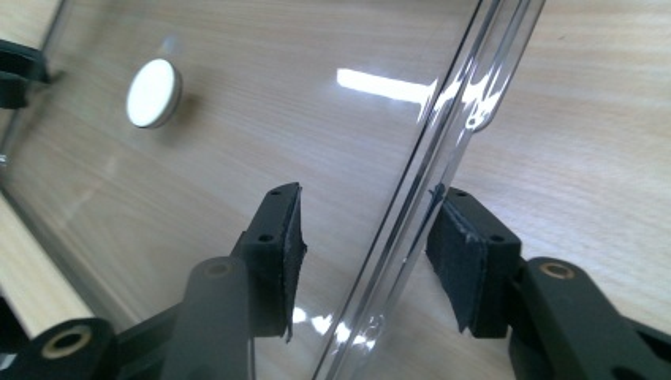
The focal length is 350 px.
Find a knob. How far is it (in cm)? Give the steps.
Position in the image: (152, 92)
Edges: (138, 125), (170, 61)
Apparent size = sqrt((170 - 138)^2 + (125 - 61)^2) = 72 px
Physical size: about 3.5 cm
Distance = focal length * physical size / apparent size = 350 * 3.5 / 72 = 17.0 cm
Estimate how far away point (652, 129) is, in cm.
9.8
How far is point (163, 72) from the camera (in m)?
0.167
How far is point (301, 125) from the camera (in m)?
0.142
